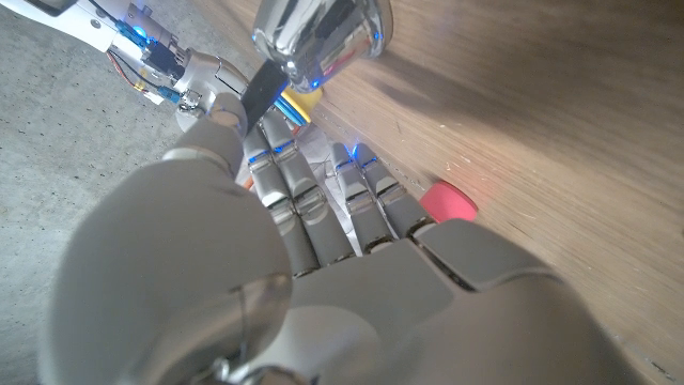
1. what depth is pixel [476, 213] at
Around 10.4 in.
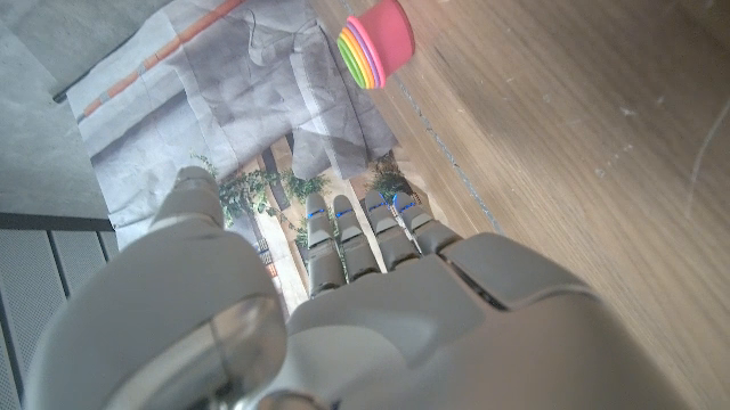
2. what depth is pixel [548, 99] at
Around 5.4 in.
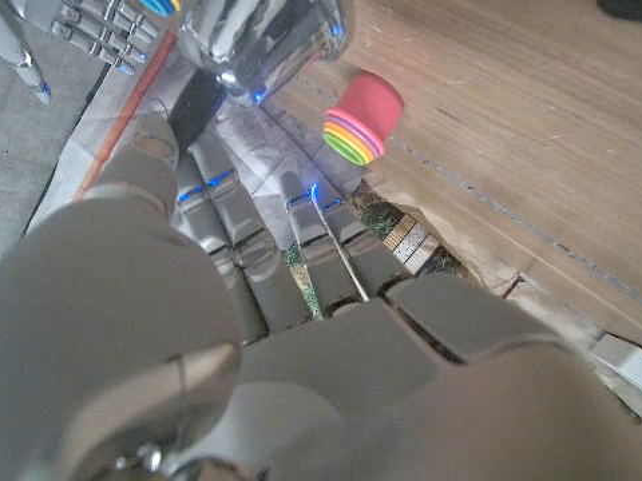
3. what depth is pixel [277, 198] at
Around 28.4 in.
